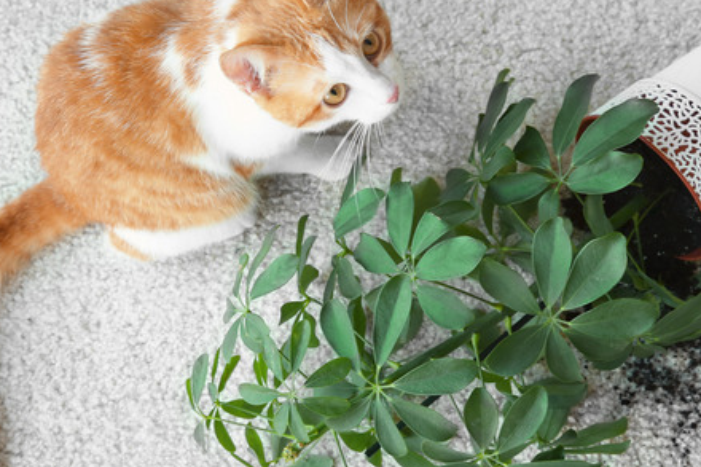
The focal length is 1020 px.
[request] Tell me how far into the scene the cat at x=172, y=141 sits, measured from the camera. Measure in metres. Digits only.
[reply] 0.705
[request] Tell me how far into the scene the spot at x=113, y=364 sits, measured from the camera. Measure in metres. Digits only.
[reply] 0.818
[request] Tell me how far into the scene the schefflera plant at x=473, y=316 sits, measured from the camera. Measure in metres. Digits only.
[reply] 0.623
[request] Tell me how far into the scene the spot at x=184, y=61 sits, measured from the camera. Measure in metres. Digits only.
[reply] 0.685
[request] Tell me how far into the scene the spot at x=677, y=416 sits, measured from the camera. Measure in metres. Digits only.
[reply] 0.755
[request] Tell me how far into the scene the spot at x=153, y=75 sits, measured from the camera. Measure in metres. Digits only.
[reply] 0.694
